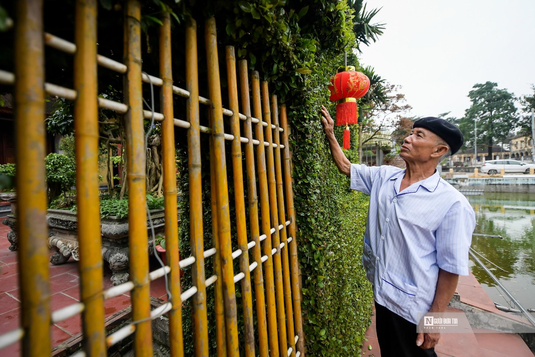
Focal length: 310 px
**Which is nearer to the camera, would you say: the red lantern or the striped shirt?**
The striped shirt

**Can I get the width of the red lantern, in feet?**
Approximately 0.8 ft

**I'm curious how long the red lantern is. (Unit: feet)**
Approximately 2.1 ft

